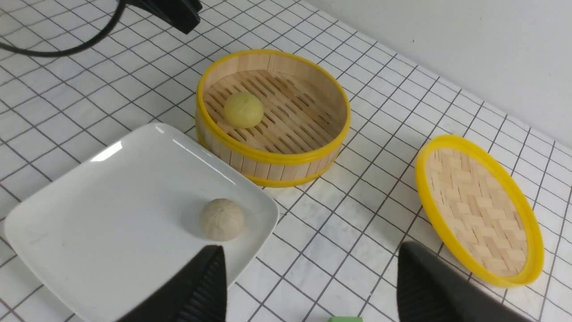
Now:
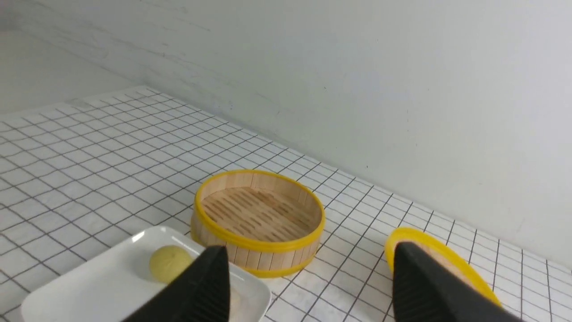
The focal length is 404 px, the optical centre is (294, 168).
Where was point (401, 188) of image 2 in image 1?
[449, 70]
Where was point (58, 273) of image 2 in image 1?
[49, 178]
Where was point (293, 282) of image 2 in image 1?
[306, 194]
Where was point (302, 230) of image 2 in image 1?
[322, 131]
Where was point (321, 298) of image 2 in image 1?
[335, 213]
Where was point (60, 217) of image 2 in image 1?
[48, 104]
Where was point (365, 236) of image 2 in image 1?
[397, 135]
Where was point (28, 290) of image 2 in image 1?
[18, 199]
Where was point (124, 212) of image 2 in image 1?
[120, 98]
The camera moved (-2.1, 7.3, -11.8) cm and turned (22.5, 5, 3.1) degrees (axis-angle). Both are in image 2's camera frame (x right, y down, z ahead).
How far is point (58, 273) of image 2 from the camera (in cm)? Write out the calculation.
In image 1: (49, 178)
Lens distortion: small
Corrected for the turn = (49, 178) rotated by (-22.5, -5, -3.1) degrees = (-26, 371)
Disparity in y = 371 - 273 = 98 px
Pixels from centre = 371 - 168 = 203 px
Depth = (focal length × move down - pixels from centre × move ahead) / disparity = (404 × 7.3 - 203 × (-11.8)) / 98 = (2949.2 - (-2395.4)) / 98 = 5344.6 / 98 = 54.5 cm
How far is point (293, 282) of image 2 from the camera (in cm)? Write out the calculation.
In image 1: (306, 194)
Lens distortion: small
Corrected for the turn = (306, 194) rotated by (-22.5, -5, -3.1) degrees = (276, 367)
Disparity in y = 367 - 282 = 85 px
Pixels from centre = 367 - 168 = 199 px
Depth = (focal length × move down - pixels from centre × move ahead) / disparity = (404 × 7.3 - 199 × (-11.8)) / 85 = (2949.2 - (-2348.2)) / 85 = 5297.4 / 85 = 62.3 cm
